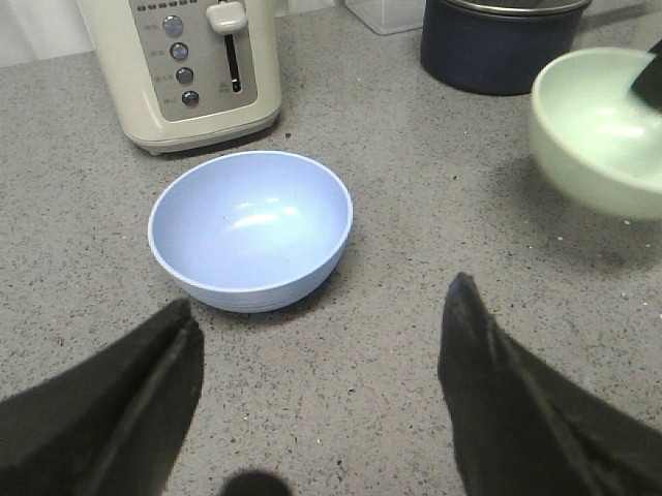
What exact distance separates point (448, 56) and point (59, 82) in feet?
1.411

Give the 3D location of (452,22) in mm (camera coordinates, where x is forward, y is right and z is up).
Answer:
(510, 120, 204)

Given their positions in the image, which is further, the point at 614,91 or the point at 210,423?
the point at 614,91

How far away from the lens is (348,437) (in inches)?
11.39

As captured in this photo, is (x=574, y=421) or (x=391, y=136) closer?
(x=574, y=421)

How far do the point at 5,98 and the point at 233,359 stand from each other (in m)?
0.432

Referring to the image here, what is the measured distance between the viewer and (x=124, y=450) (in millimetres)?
77

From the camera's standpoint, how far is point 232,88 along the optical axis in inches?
17.26

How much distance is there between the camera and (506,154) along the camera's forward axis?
1.529ft

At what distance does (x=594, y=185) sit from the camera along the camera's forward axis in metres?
0.301

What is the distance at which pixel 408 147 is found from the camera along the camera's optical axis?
1.574 feet

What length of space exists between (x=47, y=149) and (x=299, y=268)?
293 millimetres

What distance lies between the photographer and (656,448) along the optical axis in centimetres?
6.6

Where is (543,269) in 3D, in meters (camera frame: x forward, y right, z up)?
(0.370, 0.153, -0.030)

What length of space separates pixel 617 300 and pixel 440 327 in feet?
0.405

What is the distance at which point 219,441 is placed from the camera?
0.948 ft

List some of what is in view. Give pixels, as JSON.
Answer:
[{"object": "clear container", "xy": [388, 11]}]

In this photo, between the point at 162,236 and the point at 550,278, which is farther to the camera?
the point at 550,278
